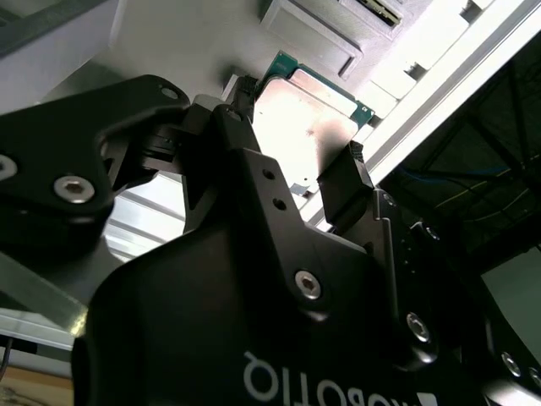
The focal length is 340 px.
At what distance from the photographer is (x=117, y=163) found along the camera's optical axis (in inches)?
3.81

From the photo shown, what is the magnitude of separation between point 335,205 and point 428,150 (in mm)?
1156

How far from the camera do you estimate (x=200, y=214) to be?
103 millimetres

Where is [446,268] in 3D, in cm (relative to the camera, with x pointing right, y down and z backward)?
(5.6, 2.1, -10.5)

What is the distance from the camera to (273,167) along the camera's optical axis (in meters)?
0.096

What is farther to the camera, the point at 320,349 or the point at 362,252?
the point at 362,252

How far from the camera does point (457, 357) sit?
0.307 ft

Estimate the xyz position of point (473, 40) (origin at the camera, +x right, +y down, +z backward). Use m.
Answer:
(0.123, -0.097, -0.198)

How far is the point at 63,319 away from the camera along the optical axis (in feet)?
0.201

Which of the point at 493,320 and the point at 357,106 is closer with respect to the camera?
the point at 493,320

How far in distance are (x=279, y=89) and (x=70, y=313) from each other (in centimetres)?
11.1

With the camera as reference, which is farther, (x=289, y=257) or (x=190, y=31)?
(x=190, y=31)

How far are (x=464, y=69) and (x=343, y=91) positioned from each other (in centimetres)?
11.5

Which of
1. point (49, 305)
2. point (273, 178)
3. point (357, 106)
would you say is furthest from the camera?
point (357, 106)

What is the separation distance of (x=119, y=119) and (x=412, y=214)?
1432mm

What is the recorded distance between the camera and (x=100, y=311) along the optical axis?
5.6cm

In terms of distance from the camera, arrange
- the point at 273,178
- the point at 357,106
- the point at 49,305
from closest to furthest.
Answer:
the point at 49,305 < the point at 273,178 < the point at 357,106

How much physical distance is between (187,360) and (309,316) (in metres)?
0.023

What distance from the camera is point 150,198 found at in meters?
0.285

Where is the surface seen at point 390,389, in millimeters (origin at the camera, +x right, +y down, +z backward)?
(25, 39, -69)

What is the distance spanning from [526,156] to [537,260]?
0.411 metres

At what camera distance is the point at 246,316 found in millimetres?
66

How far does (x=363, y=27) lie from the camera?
0.185 m
